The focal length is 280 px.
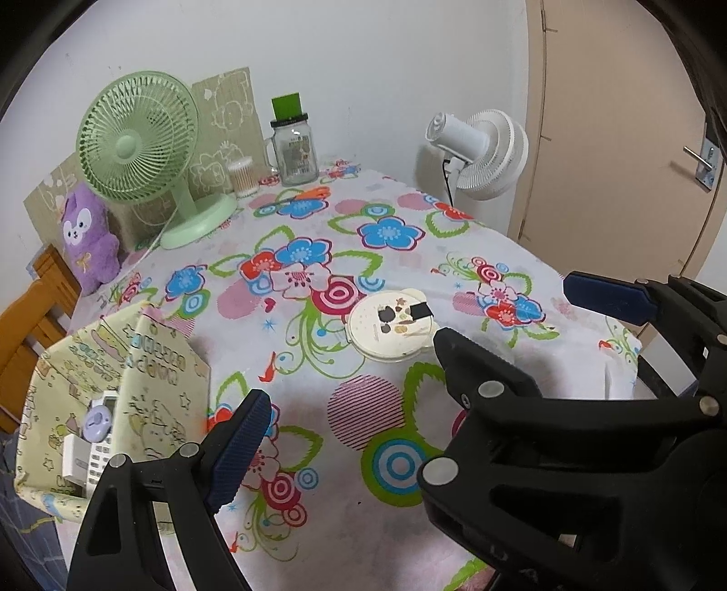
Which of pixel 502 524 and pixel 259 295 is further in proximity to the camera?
pixel 259 295

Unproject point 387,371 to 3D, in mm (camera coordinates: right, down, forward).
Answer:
(17, 42, 216)

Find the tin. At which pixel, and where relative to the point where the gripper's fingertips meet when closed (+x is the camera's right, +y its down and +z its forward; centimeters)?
(390,328), offset (2.1, -2.6, 10.3)

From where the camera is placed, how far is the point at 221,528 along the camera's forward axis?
0.14 m

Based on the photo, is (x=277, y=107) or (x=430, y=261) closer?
(x=430, y=261)

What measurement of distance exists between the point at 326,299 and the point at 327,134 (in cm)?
53.0

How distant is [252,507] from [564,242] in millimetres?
1361

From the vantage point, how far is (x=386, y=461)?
17.0 centimetres

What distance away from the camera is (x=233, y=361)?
234 millimetres

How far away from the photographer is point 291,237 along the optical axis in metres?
0.36

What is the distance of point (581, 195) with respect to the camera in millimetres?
790

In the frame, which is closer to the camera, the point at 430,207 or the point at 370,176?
the point at 430,207

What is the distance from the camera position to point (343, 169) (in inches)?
20.71

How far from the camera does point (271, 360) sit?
0.23 meters

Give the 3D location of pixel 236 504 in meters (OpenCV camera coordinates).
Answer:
(-0.092, 0.133, 0.151)

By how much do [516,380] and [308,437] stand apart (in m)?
0.16

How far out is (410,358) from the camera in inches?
8.72

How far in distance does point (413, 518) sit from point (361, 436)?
69 millimetres
